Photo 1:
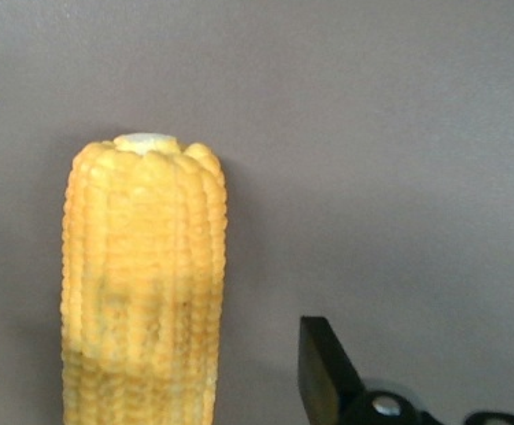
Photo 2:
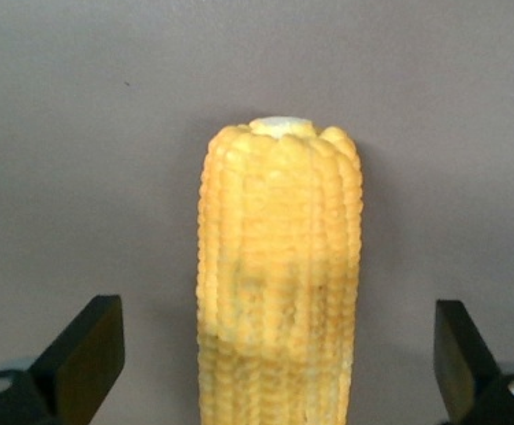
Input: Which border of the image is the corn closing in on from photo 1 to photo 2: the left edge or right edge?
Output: right edge
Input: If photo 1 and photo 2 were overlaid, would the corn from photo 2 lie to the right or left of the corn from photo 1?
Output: right
